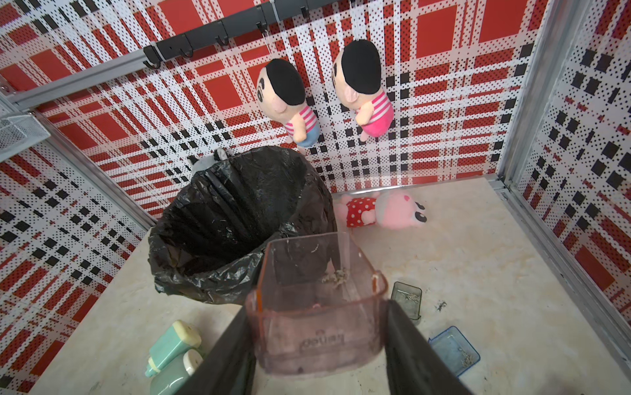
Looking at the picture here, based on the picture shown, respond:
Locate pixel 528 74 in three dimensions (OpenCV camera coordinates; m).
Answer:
(0.443, -0.233, 0.462)

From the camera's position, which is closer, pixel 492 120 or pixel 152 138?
pixel 492 120

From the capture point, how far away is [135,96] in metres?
0.559

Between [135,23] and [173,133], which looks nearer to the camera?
[135,23]

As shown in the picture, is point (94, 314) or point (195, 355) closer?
point (195, 355)

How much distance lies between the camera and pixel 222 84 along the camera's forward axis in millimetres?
527

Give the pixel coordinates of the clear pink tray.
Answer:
(314,308)

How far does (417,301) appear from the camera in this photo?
1.388 feet

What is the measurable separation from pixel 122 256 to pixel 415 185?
3.338ft

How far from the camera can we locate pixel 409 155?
24.51 inches

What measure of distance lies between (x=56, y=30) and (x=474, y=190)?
1.025 meters

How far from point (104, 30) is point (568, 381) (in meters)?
0.994

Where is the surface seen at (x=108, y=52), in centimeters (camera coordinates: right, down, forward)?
(-46.8, -29.4, 49.3)

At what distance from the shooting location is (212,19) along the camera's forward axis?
1.435 ft

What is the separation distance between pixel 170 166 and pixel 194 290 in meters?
0.594

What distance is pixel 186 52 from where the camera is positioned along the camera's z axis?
0.443 metres

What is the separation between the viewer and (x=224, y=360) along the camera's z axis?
67 mm

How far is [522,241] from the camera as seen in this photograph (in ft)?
1.496
